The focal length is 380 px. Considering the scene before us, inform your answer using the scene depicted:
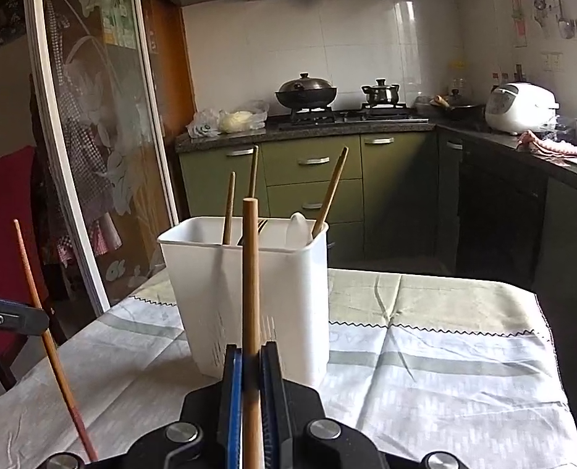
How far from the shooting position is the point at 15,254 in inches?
39.88

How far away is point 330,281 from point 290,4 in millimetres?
2056

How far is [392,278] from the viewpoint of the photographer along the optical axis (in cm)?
54.1

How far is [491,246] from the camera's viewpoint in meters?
1.313

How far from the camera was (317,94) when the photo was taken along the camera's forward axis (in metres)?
1.844

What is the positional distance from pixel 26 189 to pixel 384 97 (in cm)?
173.7

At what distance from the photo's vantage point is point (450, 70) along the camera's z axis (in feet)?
6.967

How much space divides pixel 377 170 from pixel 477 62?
102.7 centimetres

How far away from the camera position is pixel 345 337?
42.3 centimetres

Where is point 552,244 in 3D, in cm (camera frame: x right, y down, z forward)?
(77.2, 1.0, 91.4)

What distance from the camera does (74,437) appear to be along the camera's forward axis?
0.291 m

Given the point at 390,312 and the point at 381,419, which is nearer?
the point at 381,419

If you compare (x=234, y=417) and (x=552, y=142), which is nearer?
(x=234, y=417)

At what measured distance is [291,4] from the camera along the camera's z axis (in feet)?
6.561

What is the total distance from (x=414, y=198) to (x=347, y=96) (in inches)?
30.61

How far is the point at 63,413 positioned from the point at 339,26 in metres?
2.324

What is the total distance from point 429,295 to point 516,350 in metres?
0.151

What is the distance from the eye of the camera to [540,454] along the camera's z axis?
22.9 centimetres

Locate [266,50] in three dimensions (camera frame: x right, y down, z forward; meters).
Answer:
(-0.105, -1.108, 2.101)

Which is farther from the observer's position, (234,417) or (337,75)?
(337,75)

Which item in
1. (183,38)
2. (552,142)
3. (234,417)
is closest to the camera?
(234,417)

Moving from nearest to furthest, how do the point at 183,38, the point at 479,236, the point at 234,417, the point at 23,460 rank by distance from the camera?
the point at 234,417, the point at 23,460, the point at 479,236, the point at 183,38

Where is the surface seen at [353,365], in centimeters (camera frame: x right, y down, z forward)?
(7.0, 13.4, 37.7)
